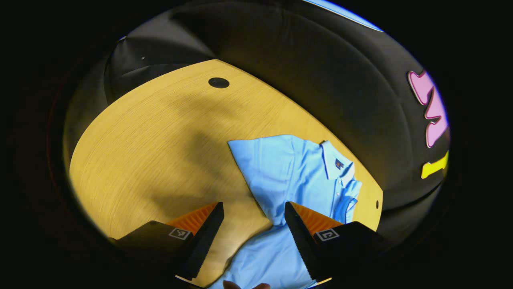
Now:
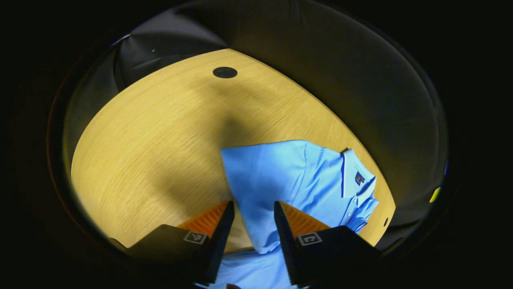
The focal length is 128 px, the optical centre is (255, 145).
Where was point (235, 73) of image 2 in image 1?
[228, 83]
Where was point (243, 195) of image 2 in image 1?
[253, 177]
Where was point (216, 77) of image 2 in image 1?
[211, 87]
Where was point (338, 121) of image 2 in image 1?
[314, 119]
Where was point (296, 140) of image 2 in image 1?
[284, 134]
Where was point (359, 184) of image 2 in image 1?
[339, 168]
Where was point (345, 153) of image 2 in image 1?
[323, 144]
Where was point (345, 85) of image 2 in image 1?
[318, 90]
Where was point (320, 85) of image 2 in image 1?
[298, 91]
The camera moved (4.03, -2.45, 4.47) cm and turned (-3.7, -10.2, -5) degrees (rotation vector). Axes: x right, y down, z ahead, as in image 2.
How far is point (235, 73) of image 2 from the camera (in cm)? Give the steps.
Match in image 1: (228, 83)
Lens distortion: too large to triangulate
Estimated depth ≈ 23.5 cm
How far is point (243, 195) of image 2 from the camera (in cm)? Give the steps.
Match in image 1: (253, 177)
Lens distortion: too large to triangulate
Estimated depth ≈ 14.5 cm
